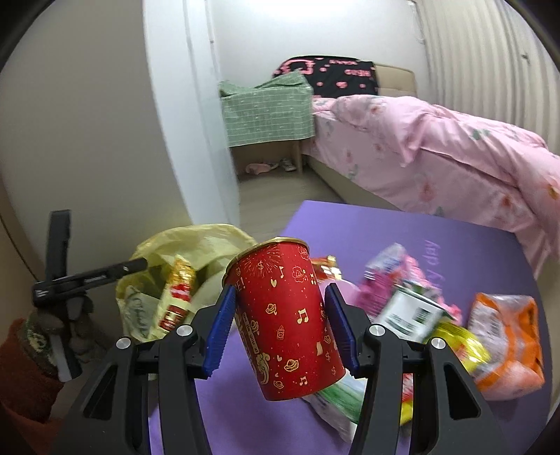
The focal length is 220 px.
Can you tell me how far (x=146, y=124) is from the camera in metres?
0.255

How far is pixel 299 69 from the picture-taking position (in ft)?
5.050

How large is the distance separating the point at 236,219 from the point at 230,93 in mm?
1059

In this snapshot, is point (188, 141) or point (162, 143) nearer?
point (162, 143)

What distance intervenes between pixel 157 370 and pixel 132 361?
1.1 cm

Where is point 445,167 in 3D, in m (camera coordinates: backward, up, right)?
(-0.483, 0.203, 0.491)

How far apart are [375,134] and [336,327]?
2.665ft

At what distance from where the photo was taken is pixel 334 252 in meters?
0.345

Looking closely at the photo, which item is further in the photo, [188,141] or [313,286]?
[188,141]

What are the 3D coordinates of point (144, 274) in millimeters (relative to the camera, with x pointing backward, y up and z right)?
(-347, -75, -256)

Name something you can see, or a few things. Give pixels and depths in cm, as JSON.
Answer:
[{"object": "red cup", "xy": [285, 318], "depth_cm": 9.6}]

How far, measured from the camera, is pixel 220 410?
170 millimetres

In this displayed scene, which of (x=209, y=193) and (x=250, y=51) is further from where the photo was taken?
(x=250, y=51)

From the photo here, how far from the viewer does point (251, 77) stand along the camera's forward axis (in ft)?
5.318

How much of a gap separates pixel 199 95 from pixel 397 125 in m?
0.652

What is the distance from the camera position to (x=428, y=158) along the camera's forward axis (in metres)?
0.540

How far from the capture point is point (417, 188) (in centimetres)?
63.9

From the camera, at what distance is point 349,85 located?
1.623 metres
